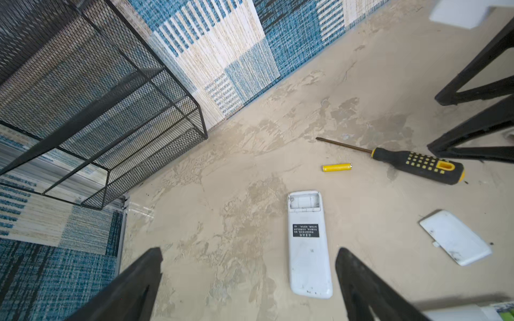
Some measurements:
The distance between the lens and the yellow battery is 30 centimetres.
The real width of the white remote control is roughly 5 centimetres.
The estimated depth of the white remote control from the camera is 24 centimetres.
